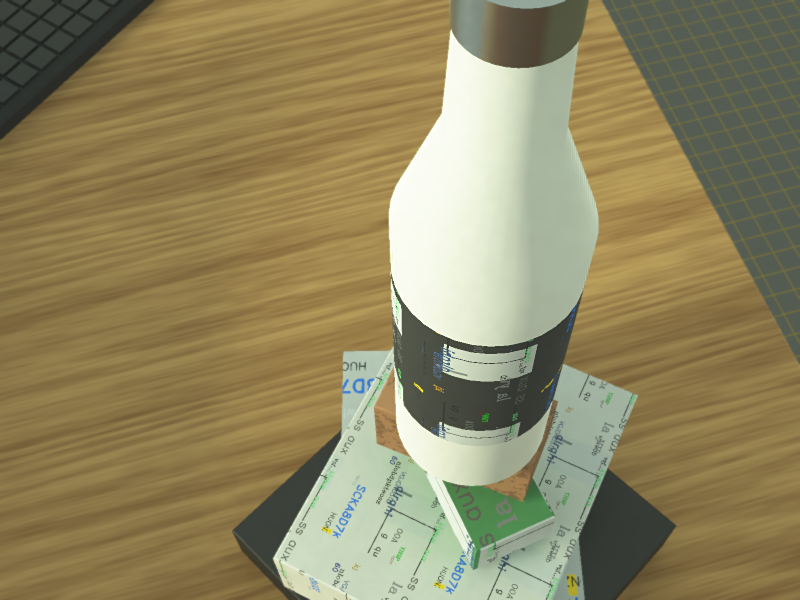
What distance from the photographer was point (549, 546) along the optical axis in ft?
1.48

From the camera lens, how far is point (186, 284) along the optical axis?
0.65 m

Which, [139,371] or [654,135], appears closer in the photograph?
[139,371]

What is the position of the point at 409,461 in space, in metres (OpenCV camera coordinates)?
(0.004, 0.075, 0.472)

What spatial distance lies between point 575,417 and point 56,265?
36.3 cm

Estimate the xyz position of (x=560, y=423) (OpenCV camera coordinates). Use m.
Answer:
(0.076, 0.058, 0.481)

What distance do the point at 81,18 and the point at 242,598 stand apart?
44.5 cm

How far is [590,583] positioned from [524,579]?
0.09 m

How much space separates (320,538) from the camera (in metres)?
0.45

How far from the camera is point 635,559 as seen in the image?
523 millimetres

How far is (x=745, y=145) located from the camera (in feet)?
4.95

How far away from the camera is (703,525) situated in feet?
1.87

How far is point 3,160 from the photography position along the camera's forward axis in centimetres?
70.7

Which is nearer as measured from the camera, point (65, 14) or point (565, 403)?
point (565, 403)

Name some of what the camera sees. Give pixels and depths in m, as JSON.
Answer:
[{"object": "bottle", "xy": [491, 243], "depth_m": 0.264}]

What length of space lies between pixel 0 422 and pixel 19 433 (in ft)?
0.05

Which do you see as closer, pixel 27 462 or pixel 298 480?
pixel 298 480

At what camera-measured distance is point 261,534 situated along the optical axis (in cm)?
53.2
